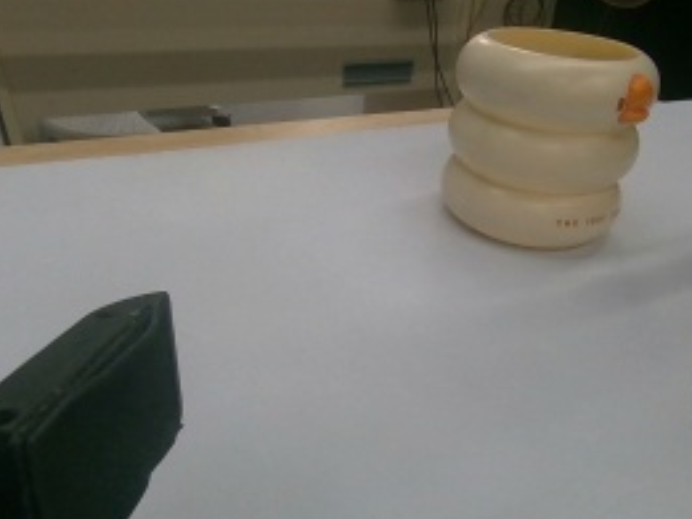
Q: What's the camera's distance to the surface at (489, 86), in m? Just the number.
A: 0.278
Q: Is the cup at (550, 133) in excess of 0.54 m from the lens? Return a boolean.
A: false
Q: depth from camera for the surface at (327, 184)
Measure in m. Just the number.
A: 0.368
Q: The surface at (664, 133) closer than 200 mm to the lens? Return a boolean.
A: false
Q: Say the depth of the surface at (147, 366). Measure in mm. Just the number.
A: 81
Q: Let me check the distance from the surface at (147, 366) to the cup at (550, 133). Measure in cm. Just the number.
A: 24.4
